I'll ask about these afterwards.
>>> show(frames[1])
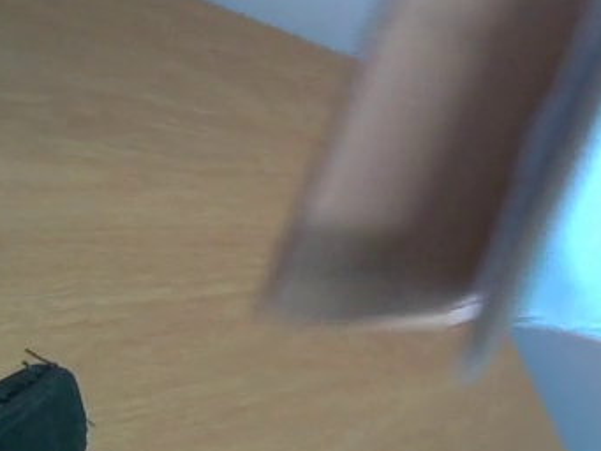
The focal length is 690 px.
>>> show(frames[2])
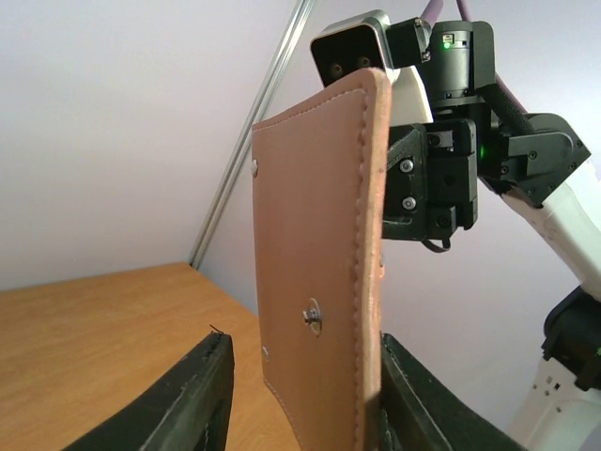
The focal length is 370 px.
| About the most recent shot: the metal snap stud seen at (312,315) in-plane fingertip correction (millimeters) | right: 3; up: 8 |
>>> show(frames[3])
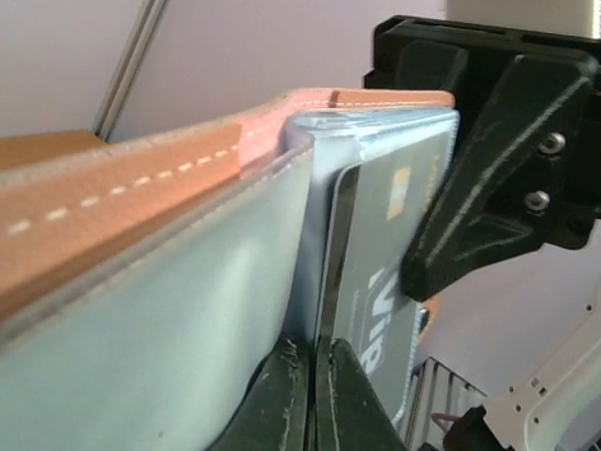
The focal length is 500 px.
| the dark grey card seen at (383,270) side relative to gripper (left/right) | right |
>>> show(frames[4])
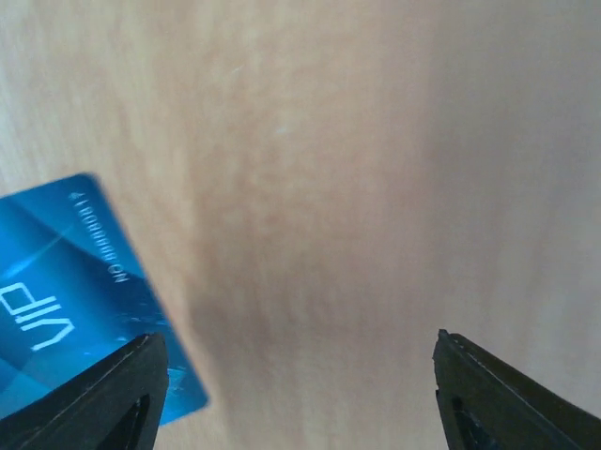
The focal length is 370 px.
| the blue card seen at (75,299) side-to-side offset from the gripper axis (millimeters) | left: 60 |
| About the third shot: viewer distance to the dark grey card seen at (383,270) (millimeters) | 111 |
